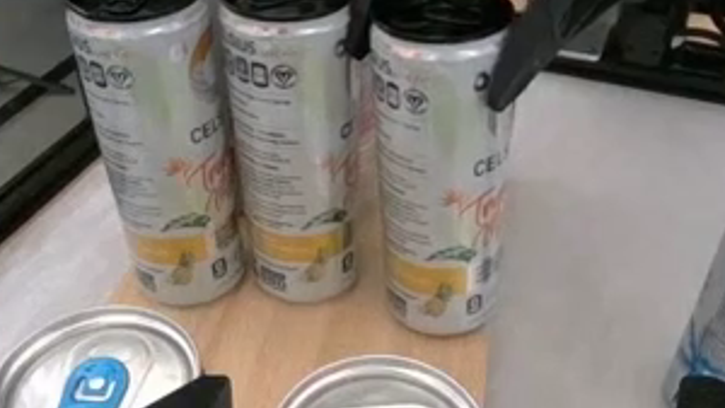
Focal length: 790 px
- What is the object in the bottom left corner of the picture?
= A drink can
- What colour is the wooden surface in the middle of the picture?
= The wooden surface is light brown.
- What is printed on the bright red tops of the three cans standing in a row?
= The tops of those three cans are black, not bright red.
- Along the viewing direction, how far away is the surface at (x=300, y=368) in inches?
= 14.2
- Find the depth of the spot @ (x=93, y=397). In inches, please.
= 7.3
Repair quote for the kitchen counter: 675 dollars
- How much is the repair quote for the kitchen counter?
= The repair quote is 675 dollars.
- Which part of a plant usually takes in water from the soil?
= The roots usually take in water from the soil.
